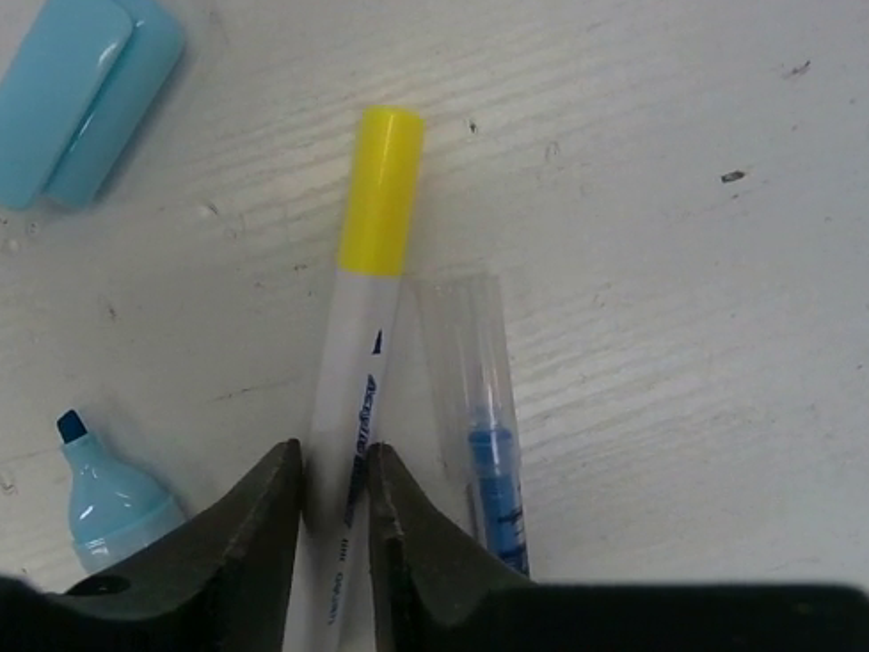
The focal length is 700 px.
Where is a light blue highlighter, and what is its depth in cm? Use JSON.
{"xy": [100, 50], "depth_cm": 12.1}
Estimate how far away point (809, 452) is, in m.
0.146
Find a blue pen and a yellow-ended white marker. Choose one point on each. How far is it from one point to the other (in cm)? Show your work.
Blue pen: pixel (462, 313), depth ≈ 14.3 cm
Yellow-ended white marker: pixel (388, 143), depth ≈ 12.7 cm
Difference across the image ≈ 3.4 cm
Depth difference = 14.3 - 12.7 = 1.6 cm
Straight-line distance = √(difference across the image² + depth difference²) = √(3.4² + 1.6²) = 3.8 cm
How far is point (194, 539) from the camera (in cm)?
9.3
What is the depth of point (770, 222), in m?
0.137
